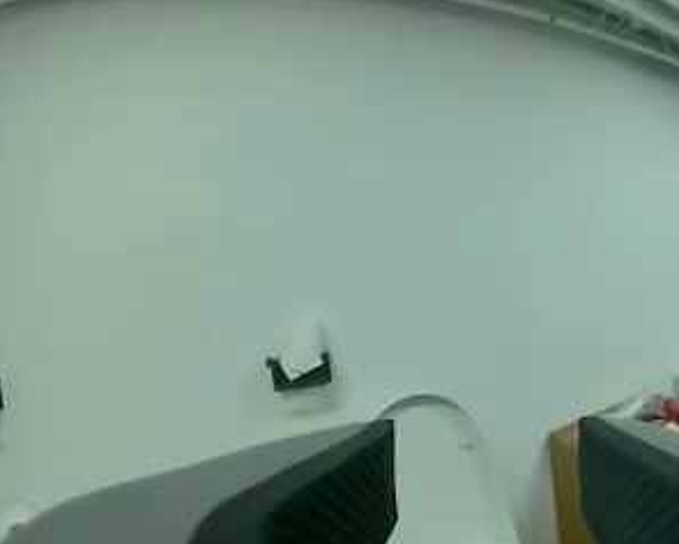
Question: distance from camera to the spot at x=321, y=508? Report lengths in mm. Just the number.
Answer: 78

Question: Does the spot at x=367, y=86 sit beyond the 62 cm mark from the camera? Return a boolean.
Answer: True

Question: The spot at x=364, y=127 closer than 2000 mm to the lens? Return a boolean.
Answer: True

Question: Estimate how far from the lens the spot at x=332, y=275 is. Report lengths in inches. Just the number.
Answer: 45.1

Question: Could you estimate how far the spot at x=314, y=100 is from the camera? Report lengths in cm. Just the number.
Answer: 121.5

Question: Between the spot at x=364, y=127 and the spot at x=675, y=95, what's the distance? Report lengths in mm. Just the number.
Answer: 2145

